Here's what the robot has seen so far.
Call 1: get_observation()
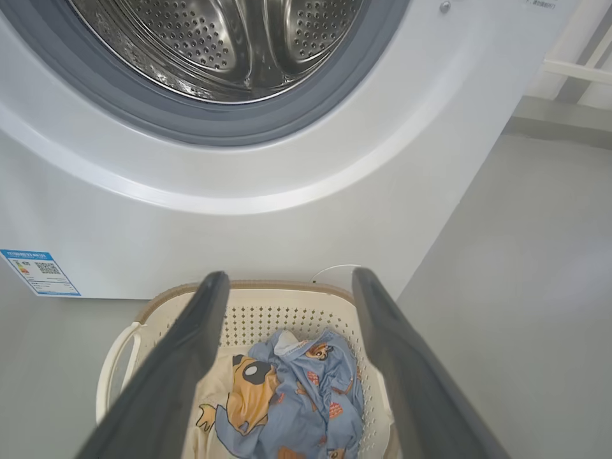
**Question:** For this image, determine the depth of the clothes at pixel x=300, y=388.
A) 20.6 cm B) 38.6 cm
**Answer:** B

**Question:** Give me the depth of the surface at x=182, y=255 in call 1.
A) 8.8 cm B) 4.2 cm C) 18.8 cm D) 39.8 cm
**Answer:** D

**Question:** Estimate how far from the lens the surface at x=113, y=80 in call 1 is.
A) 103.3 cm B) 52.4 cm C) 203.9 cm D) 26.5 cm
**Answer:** D

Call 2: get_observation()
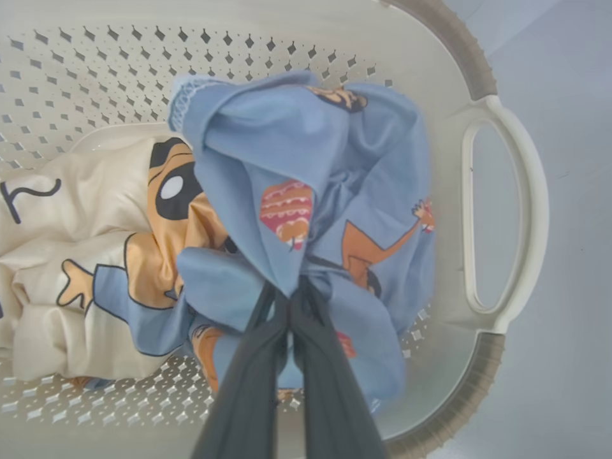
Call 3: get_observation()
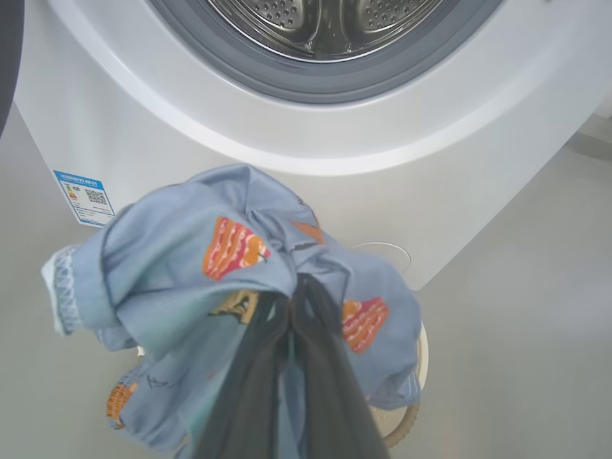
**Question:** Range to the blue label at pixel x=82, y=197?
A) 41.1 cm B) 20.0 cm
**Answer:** A

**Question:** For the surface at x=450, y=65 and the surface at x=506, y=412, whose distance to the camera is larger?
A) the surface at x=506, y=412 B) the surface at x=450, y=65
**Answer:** A

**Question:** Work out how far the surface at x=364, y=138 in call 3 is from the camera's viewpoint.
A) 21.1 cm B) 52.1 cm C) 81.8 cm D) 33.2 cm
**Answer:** D

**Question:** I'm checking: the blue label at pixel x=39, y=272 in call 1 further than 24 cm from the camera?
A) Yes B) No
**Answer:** A

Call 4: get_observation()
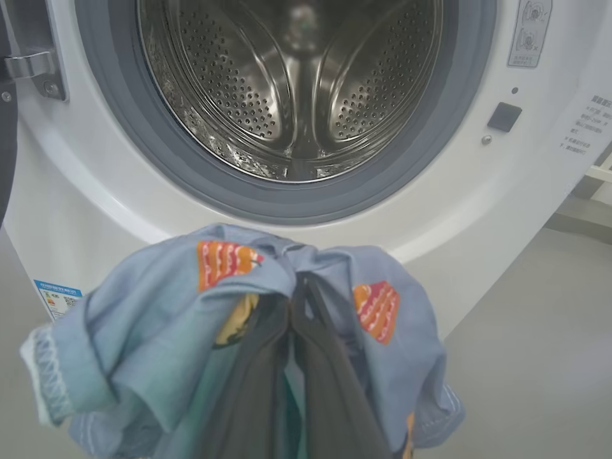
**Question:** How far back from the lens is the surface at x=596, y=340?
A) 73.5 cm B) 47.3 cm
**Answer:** A

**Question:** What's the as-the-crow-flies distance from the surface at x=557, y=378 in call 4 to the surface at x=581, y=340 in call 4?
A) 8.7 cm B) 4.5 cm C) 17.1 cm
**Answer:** C

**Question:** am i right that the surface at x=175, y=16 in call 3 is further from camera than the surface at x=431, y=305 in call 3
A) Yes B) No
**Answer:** B

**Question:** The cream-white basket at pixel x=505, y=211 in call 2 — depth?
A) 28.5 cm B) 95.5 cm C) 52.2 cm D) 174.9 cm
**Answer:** A

